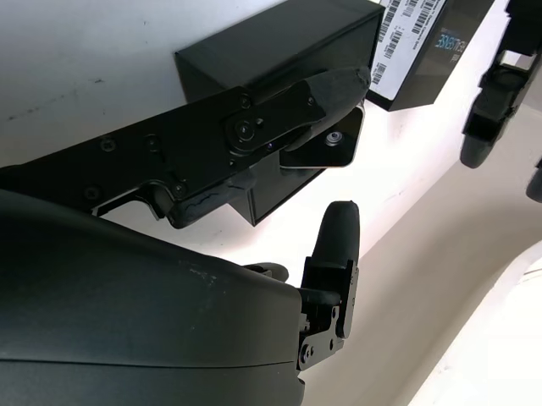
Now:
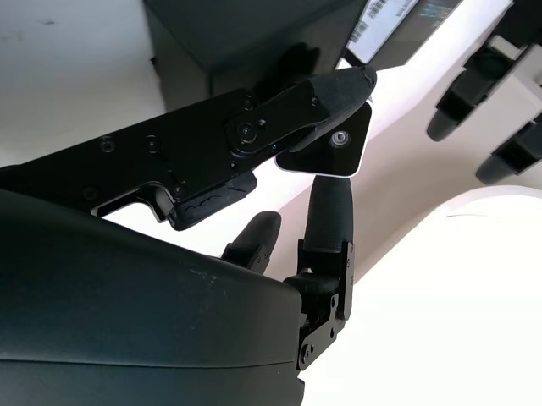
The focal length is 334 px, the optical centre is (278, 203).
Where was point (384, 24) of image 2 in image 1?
[401, 60]
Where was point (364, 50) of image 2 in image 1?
[387, 89]
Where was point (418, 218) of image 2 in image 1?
[492, 278]
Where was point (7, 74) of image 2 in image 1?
[63, 128]
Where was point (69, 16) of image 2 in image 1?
[114, 73]
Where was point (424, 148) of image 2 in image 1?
[478, 203]
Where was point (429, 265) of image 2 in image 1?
[522, 332]
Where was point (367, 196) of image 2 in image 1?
[428, 262]
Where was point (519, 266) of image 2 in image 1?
out of view
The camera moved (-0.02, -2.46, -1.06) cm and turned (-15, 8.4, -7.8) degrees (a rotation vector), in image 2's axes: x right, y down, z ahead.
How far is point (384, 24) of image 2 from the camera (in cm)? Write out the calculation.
Same point in image 1: (401, 60)
Lens distortion: small
With the camera's turn undone = (401, 60) rotated by (15, -8.4, 7.8) degrees = (388, -30)
Parallax in y = -30 − 24 = -54 px
Pixels from centre = -30 − 203 = -233 px
Depth = (focal length × move down − pixels from centre × move ahead) / parallax = (334 × (-2.46) − (-233) × (-1.06)) / (-54) = (-821.64 − 246.98) / (-54) = -1068.62 / (-54) = 19.8 cm
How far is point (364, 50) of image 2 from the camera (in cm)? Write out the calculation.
Same point in image 1: (387, 89)
Lens distortion: small
With the camera's turn undone = (387, 89) rotated by (15, -8.4, 7.8) degrees = (367, 2)
Parallax in y = 2 − 50 = -48 px
Pixels from centre = 2 − 203 = -201 px
Depth = (focal length × move down − pixels from centre × move ahead) / parallax = (334 × (-2.46) − (-201) × (-1.06)) / (-48) = (-821.64 − 213.06) / (-48) = -1034.7 / (-48) = 21.6 cm
